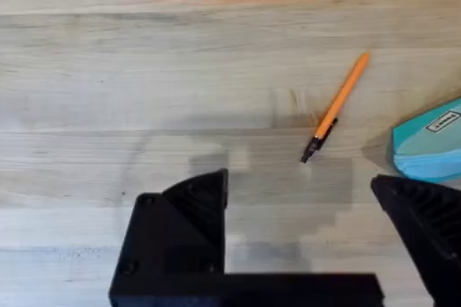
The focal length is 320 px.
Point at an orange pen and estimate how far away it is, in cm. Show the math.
Position in the image: (336, 104)
Endpoints: (305, 162), (368, 52)
Size in pixels = √((368 − 305)² + (162 − 52)²) = 127 px
Real size ≈ 14.7 cm
Distance = focal length × real size ÷ size in pixels = 320 × 14.7 ÷ 127 = 37.0 cm
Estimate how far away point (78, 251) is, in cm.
38.4
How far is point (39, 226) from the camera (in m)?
0.384
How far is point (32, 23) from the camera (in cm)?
38.5
